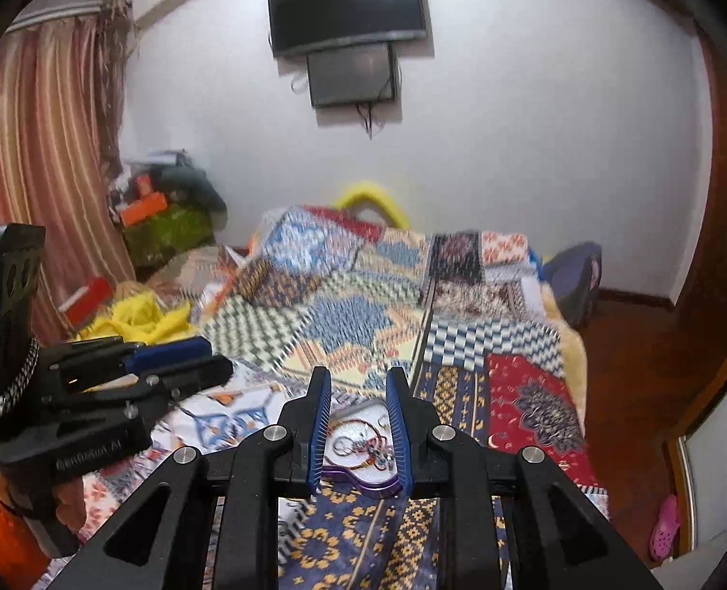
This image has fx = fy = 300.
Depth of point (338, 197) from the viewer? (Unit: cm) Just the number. 148.7
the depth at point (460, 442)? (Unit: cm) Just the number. 7.2
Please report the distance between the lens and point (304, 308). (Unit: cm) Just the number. 46.6
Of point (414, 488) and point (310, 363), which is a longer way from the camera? point (310, 363)
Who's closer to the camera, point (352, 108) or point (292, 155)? point (352, 108)
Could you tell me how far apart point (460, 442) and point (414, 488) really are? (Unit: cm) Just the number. 1.9
